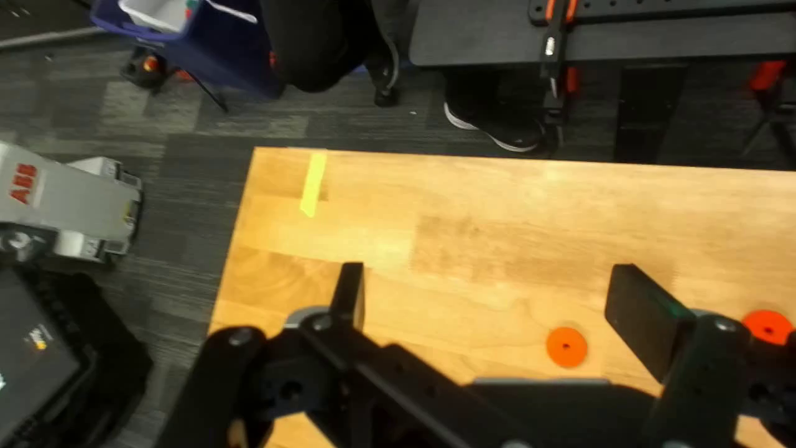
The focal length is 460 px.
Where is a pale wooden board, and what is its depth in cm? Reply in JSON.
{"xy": [490, 238], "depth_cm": 50.9}
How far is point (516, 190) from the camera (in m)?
0.51
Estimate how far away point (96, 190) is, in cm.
166.0
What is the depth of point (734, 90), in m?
1.12
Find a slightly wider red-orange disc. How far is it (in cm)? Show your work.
Position in the image: (568, 347)
Edges: (567, 327), (567, 367)
Span in pixels = 367 - 327 = 40 px
True span ≈ 3.8 cm
Distance = focal length * true span / span in pixels = 460 * 3.8 / 40 = 43.7 cm
